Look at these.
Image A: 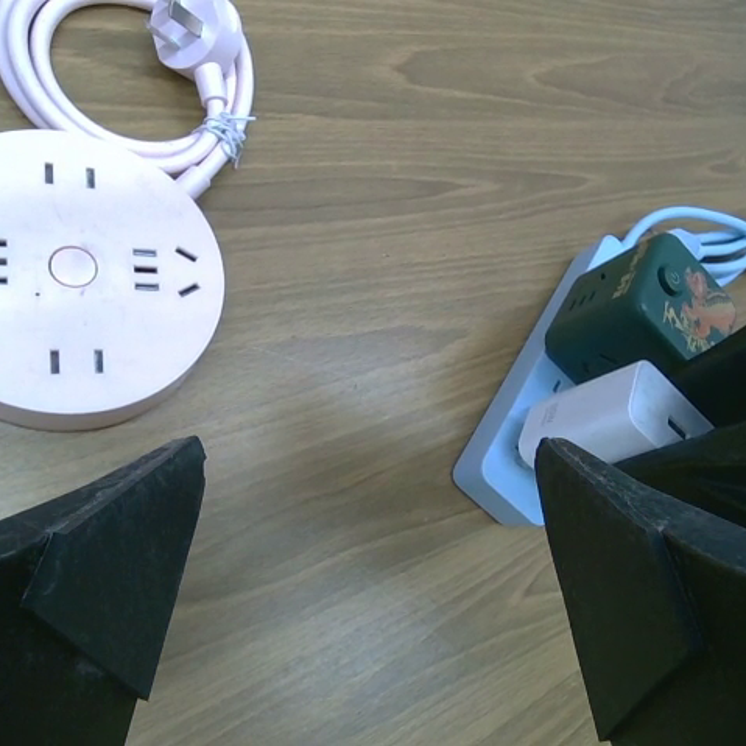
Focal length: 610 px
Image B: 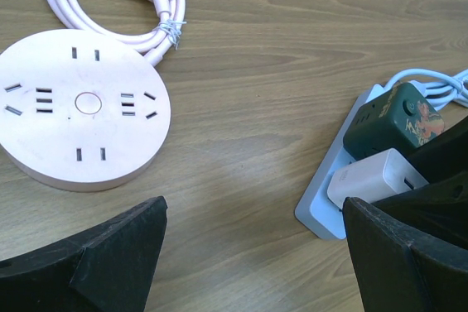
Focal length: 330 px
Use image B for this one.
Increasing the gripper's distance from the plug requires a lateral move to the left.
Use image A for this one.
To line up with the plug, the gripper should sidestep left.
